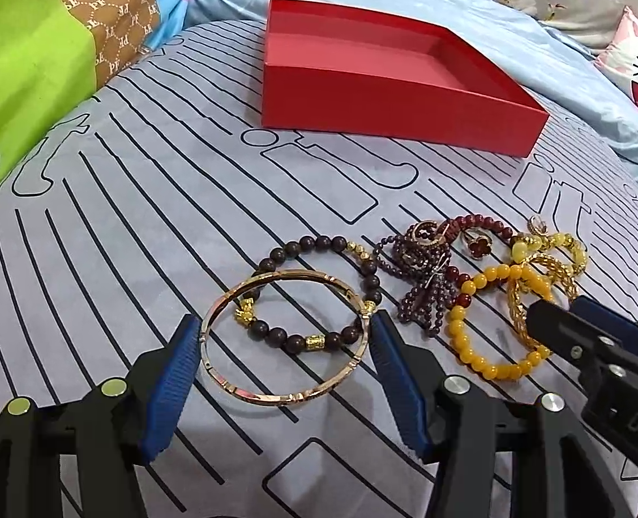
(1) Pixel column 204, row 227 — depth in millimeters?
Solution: I'd say 171 mm.
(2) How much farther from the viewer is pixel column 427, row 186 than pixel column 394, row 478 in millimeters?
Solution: About 105 mm further away.
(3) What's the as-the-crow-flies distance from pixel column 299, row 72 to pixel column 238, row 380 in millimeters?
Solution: Somewhere around 179 mm.
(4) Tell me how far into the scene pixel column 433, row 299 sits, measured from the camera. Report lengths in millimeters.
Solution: About 162 mm from the camera.
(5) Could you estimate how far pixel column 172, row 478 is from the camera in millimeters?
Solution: Roughly 101 mm from the viewpoint.
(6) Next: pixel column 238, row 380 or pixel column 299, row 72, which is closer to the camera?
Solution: Pixel column 238, row 380, it seems.
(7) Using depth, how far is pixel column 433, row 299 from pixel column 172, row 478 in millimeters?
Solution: I'd say 137 mm.
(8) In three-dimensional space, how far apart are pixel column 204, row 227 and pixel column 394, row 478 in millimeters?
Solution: approx 147 mm
